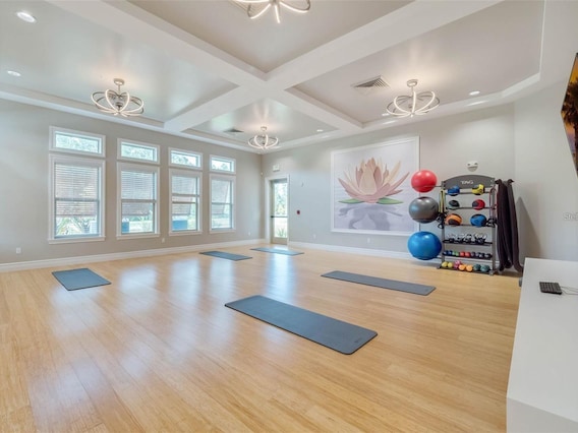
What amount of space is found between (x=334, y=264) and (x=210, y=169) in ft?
16.1

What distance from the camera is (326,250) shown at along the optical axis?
8.16 metres

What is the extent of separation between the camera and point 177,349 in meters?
2.29

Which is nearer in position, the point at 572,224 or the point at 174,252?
the point at 572,224

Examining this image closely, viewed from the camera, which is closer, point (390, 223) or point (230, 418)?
point (230, 418)

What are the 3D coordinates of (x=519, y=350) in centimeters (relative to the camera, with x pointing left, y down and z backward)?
(-94, 55, -116)

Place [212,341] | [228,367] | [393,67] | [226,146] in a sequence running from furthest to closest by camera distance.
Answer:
[226,146]
[393,67]
[212,341]
[228,367]

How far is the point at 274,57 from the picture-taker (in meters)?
3.98

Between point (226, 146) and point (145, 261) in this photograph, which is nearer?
point (145, 261)

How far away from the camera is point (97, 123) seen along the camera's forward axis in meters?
6.10

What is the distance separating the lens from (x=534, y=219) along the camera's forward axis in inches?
199

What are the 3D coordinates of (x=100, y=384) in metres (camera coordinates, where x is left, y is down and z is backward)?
(1.29, 1.15, -1.80)

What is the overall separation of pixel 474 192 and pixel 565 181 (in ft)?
4.27

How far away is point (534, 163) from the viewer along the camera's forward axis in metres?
4.99

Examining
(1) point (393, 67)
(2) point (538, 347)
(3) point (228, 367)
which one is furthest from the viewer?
(1) point (393, 67)

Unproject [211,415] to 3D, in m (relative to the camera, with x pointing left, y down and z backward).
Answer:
(0.45, 1.15, -1.56)

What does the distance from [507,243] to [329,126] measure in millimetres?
4552

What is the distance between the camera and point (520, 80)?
4882 millimetres

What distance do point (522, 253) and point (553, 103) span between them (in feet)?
8.58

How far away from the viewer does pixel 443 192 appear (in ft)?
19.2

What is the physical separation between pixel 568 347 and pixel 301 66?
4012 mm

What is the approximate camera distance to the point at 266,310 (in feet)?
10.5

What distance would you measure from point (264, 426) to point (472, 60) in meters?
5.24
